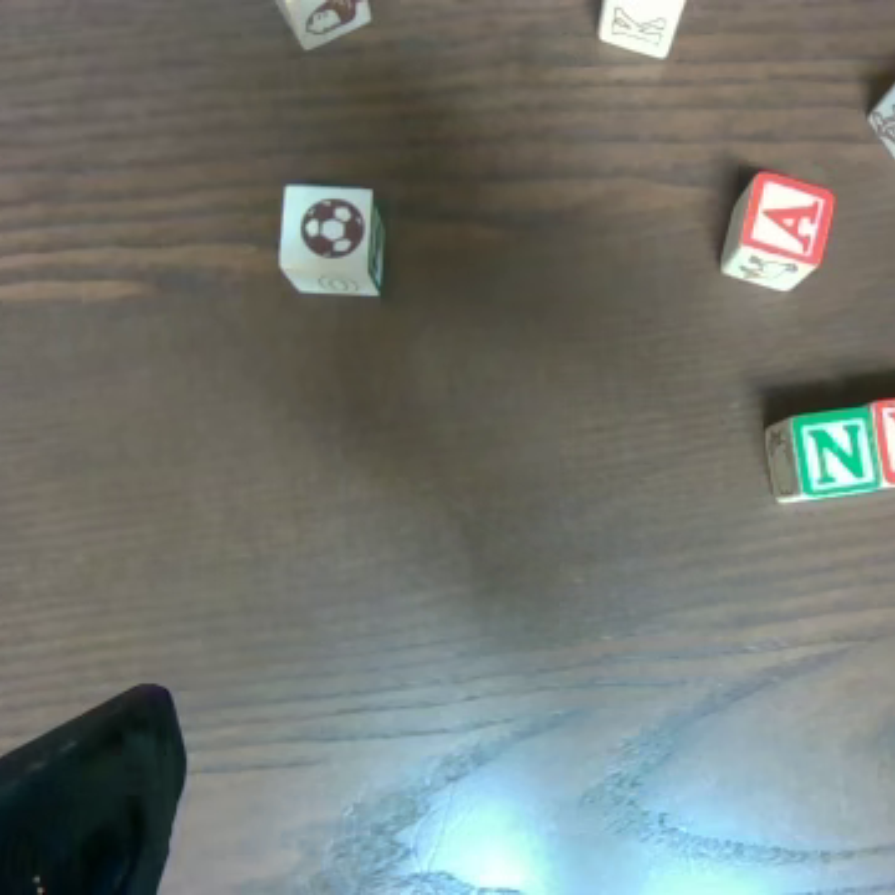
finger alignment to the soccer-ball cube at (331, 237) ... 80 millimetres to the left and 16 millimetres up.
fingertips to the soccer-ball cube at (331, 237) along approach axis ... 209 millimetres.
